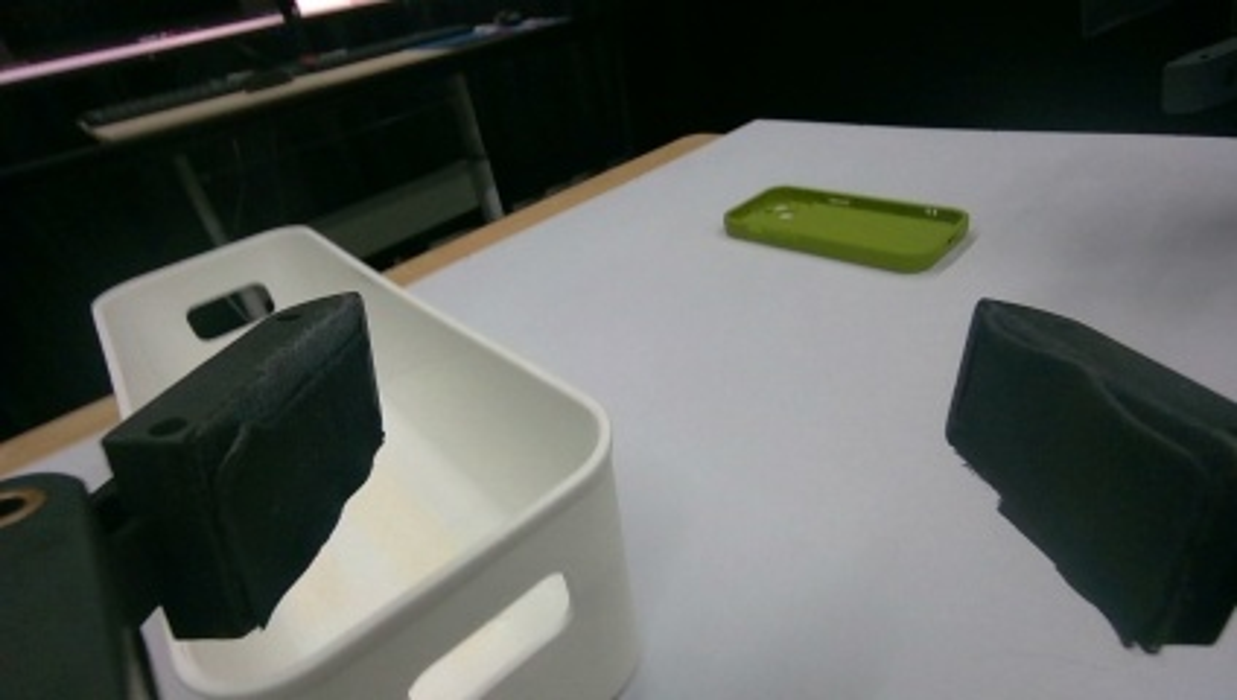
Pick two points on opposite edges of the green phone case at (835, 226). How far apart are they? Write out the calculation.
Physical size ≈ 15.9 cm
Opposite edges: (728, 213), (954, 242)
Size in the image = sqrt((954 - 728)^2 + (242 - 213)^2) = 228 px
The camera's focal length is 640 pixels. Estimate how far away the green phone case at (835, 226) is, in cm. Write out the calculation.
Depth = focal length * physical size / size in the image = 640 * 15.9 / 228 = 44.6 cm
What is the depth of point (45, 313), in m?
1.58
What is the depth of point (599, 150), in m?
2.76
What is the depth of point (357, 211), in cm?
178.9
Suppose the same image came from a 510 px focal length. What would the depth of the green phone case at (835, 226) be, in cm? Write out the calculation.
Depth = focal length * physical size / size in the image = 510 * 15.9 / 228 = 35.6 cm
